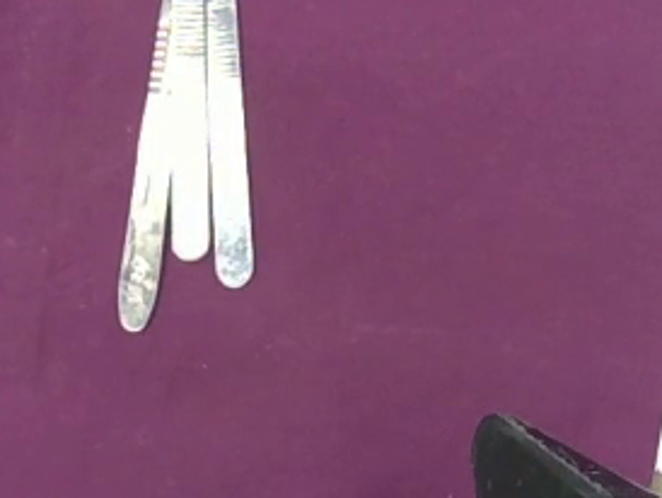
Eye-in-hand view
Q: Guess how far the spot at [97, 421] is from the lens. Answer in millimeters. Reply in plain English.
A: It's about 282 mm away.
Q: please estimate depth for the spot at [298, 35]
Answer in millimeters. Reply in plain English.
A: That's 281 mm.
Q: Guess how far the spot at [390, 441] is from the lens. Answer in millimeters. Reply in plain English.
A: Looks like 273 mm.
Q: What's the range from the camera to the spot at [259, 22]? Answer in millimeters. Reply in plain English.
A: Somewhere near 282 mm.
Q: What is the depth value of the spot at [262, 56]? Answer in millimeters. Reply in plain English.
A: The depth is 282 mm.
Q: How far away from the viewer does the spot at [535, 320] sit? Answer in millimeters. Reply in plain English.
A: Looks like 271 mm.
